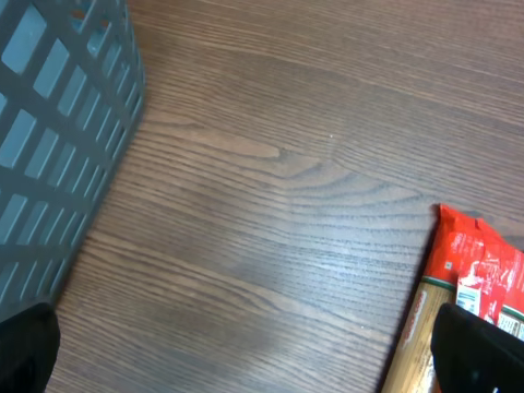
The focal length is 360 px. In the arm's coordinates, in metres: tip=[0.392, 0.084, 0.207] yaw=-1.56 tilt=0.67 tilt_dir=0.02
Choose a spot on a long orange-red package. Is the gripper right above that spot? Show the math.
Long orange-red package: pixel (468, 243)
Going straight down, the gripper lands at: (240, 289)
Gap right in the image: about 0.180 m
Gap up in the image: about 0.038 m
Image right, in the arm's axes = (cos(yaw), sin(yaw)) = (cos(-1.56), sin(-1.56)) = (0.011, -1.000)
Image up, in the arm's axes = (-sin(yaw), cos(yaw)) = (1.000, 0.011)
Move = gap right * image right + gap up * image up = 0.180 * (0.011, -1.000) + 0.038 * (1.000, 0.011) = (0.040, -0.180) m
New position = tip + move = (0.392, 0.084) + (0.040, -0.180) = (0.432, -0.096) m
Distance to move = sqrt(0.040^2 + (-0.180)^2) = 0.184 m
Lined up (within 0.02 m)? 0.184 >= 0.02, so no
